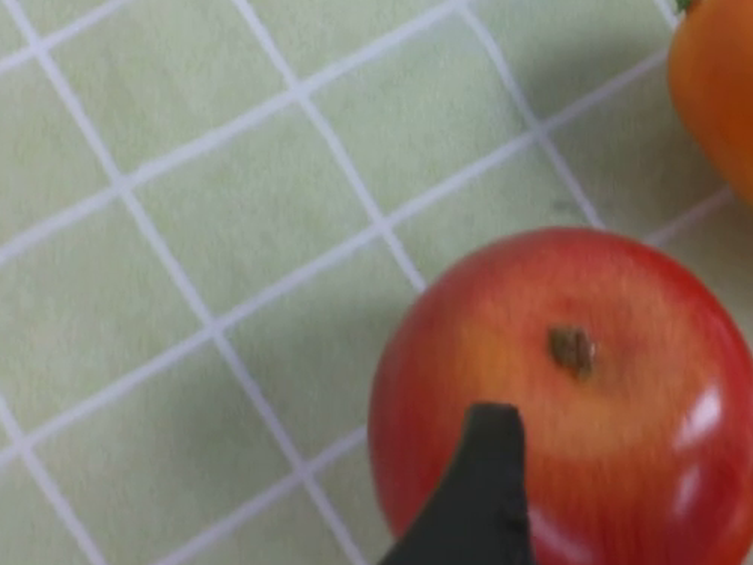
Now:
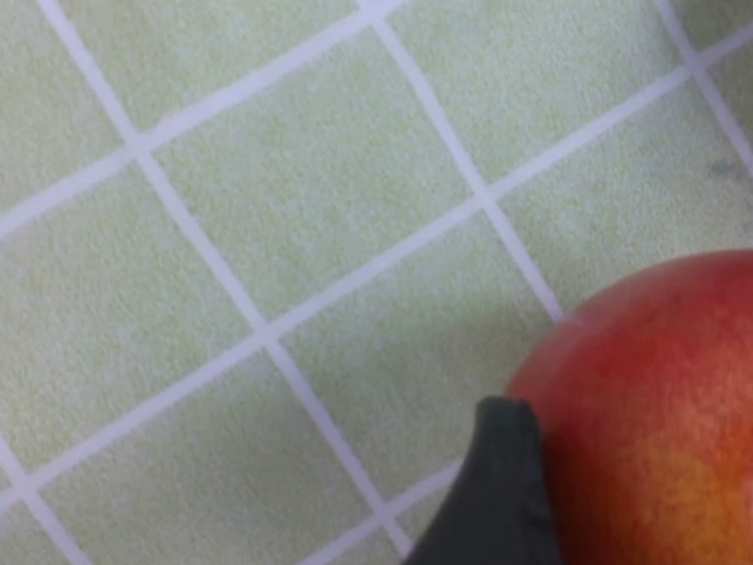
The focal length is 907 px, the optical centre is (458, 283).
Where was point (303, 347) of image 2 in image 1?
[241, 338]
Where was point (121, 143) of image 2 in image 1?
[109, 184]
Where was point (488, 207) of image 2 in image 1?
[385, 232]
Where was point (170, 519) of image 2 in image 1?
[134, 471]
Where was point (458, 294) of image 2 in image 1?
[362, 298]
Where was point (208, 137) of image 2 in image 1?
[173, 181]
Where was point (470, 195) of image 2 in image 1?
[371, 223]
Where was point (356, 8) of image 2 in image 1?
[286, 88]
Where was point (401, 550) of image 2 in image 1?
[316, 500]
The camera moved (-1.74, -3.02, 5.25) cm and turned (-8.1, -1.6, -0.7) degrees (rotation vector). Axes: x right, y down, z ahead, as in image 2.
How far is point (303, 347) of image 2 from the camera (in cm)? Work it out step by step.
Match in image 1: (241, 338)
Lens distortion: small
Corrected for the turn = (241, 338) rotated by (8.1, 1.6, 0.7) degrees = (267, 207)
Disparity in y = 207 − 347 = -140 px
Pixels from centre = 207 − 283 = -76 px
Depth = (focal length × move down − pixels from centre × move ahead) ÷ disparity = (907 × (-3.02) − (-76) × 5.25) ÷ (-140) = (-2739.14 − (-399)) ÷ (-140) = -2340.14 ÷ (-140) = 16.7 cm
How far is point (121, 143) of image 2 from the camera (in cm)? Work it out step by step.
Match in image 1: (109, 184)
Lens distortion: small
Corrected for the turn = (109, 184) rotated by (8.1, 1.6, 0.7) degrees = (131, 49)
Disparity in y = 49 − 143 = -94 px
Pixels from centre = 49 − 283 = -234 px
Depth = (focal length × move down − pixels from centre × move ahead) ÷ disparity = (907 × (-3.02) − (-234) × 5.25) ÷ (-94) = (-2739.14 − (-1228.5)) ÷ (-94) = -1510.64 ÷ (-94) = 16.1 cm
